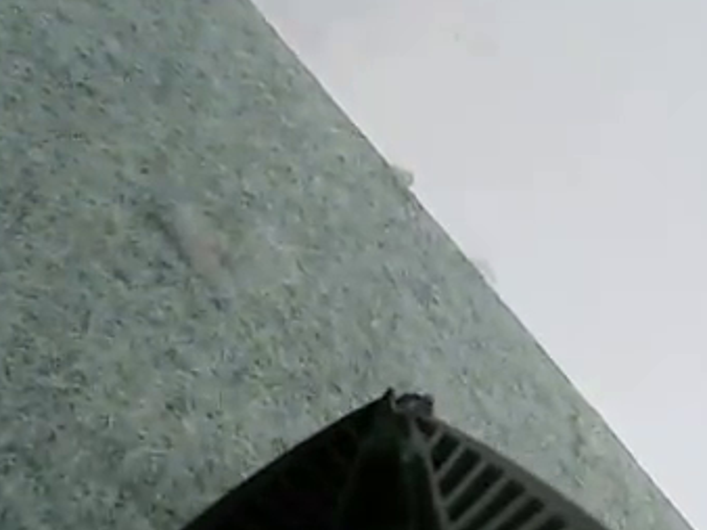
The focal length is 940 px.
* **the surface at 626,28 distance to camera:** 42.0 centimeters
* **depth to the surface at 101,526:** 23.3 centimeters
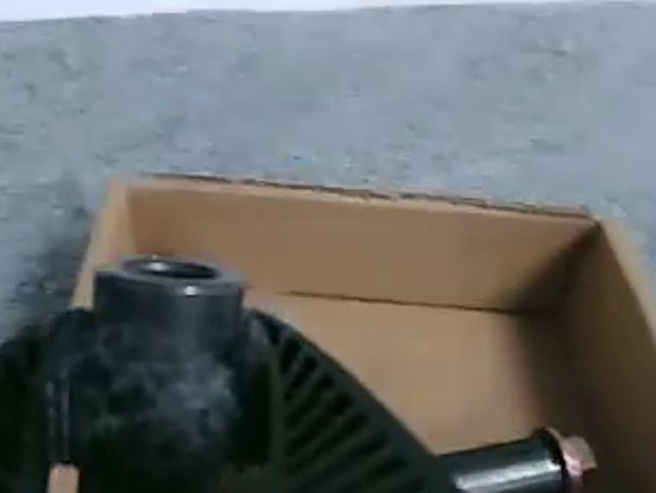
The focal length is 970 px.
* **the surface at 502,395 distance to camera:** 28.5 centimeters
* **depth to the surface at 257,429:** 11.6 centimeters
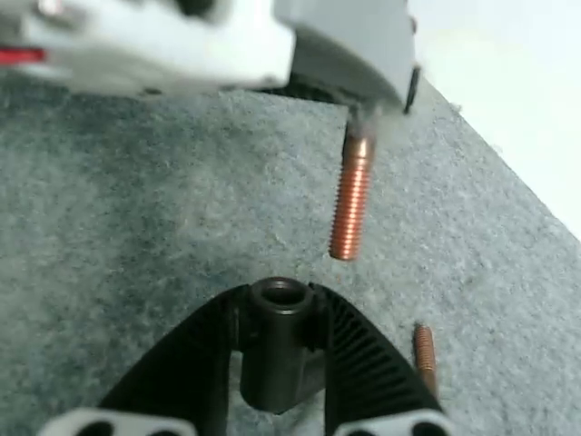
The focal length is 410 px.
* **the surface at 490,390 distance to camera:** 23.1 centimeters
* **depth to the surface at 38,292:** 15.8 centimeters
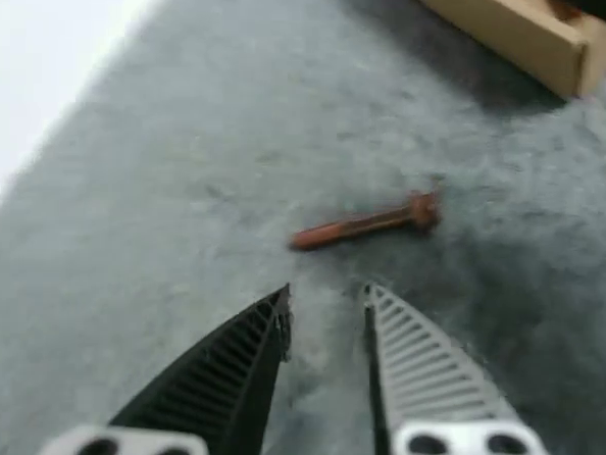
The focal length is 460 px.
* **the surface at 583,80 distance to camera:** 20.0 centimeters
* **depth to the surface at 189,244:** 28.1 centimeters
